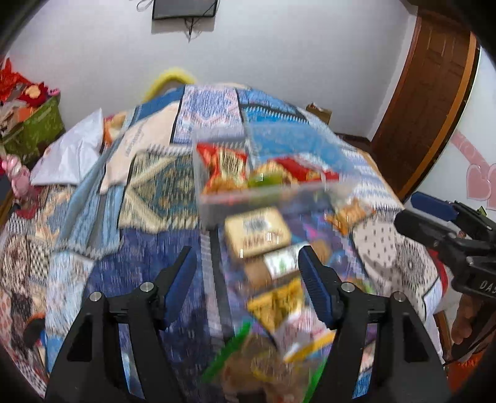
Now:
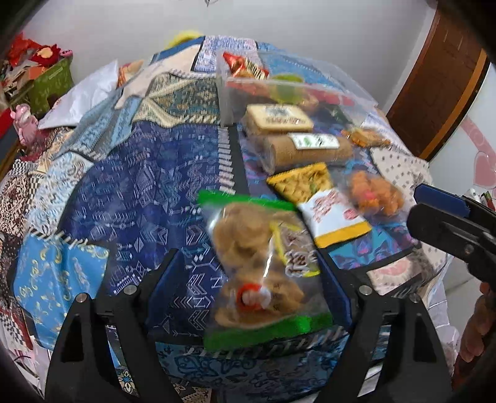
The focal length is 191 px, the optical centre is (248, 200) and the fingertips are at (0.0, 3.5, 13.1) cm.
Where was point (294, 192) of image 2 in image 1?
[268, 320]
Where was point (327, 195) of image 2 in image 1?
[296, 319]
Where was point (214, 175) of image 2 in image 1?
[201, 300]
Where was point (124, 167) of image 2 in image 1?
[122, 282]
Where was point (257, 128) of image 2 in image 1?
[234, 255]
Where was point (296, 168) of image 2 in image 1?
[273, 290]
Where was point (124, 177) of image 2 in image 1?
[124, 292]
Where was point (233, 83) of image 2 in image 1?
[208, 203]
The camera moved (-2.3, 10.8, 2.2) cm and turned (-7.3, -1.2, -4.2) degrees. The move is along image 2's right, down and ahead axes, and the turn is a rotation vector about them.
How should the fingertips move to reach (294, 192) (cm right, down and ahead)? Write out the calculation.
In image 1: (268, 320)
Lens distortion: too large to triangulate
Estimated depth ≈ 15.7 cm
Right of the camera = (x - centre x) * depth / focal length = (294 - 248) * 15.7 / 191 = 3.8 cm
Down from the camera = (y - centre y) * depth / focal length = (192 - 200) * 15.7 / 191 = -0.7 cm
Offset = (right, down, depth) - fingertips = (3.8, -0.7, 15.7) - (0.0, 3.5, 13.1) = (3.8, -4.2, 2.6) cm
Would closing now pinch that exact spot? no
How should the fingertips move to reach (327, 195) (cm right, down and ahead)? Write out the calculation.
In image 1: (296, 319)
Lens distortion: too large to triangulate
Estimated depth ≈ 15.7 cm
Right of the camera ≈ 6.9 cm
Down from the camera ≈ -0.4 cm
Offset = (right, down, depth) - fingertips = (6.9, -0.4, 15.7) - (0.0, 3.5, 13.1) = (6.9, -3.9, 2.6) cm
Would closing now pinch that exact spot? no
